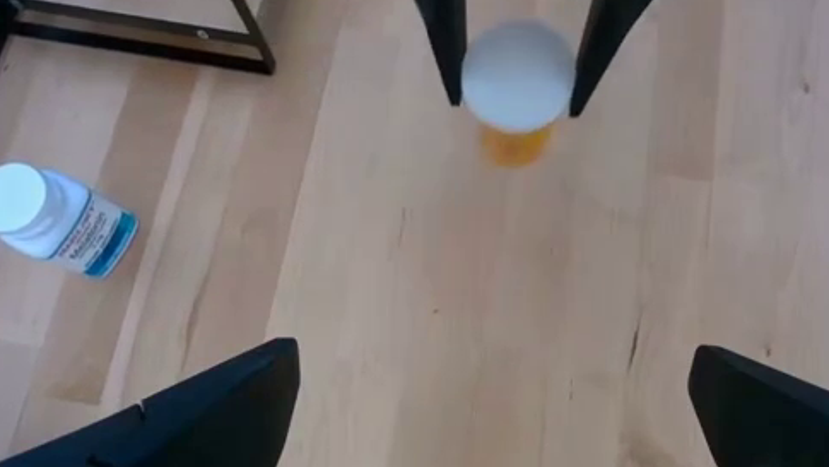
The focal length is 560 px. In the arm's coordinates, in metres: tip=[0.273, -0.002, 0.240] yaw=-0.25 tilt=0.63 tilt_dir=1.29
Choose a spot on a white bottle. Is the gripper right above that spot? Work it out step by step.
White bottle: at (52, 218)
Going straight down, the gripper lands at: (456, 412)
Offset right in the image: about -0.224 m
Offset up in the image: about 0.102 m
Image right, in the arm's axes = (cos(yaw), sin(yaw)) = (cos(-0.25), sin(-0.25)) = (0.969, -0.247)
Image up, in the arm's axes = (-sin(yaw), cos(yaw)) = (0.247, 0.969)
Move = offset right * image right + offset up * image up = -0.224 * (0.969, -0.247) + 0.102 * (0.247, 0.969) = (-0.192, 0.154) m
New position = tip + move = (0.273, -0.002) + (-0.192, 0.154) = (0.081, 0.152) m
Distance to move = sqrt((-0.192)^2 + 0.154^2) = 0.246 m
Lined up (within 0.02 m)? 0.246 >= 0.02, so no
